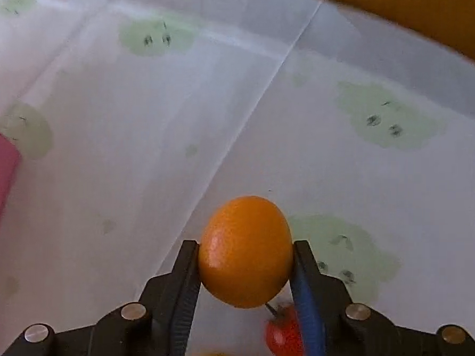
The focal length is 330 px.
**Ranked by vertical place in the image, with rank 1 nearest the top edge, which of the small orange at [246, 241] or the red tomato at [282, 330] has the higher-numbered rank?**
the red tomato

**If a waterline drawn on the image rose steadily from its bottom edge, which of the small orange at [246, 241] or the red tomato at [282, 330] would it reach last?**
the small orange

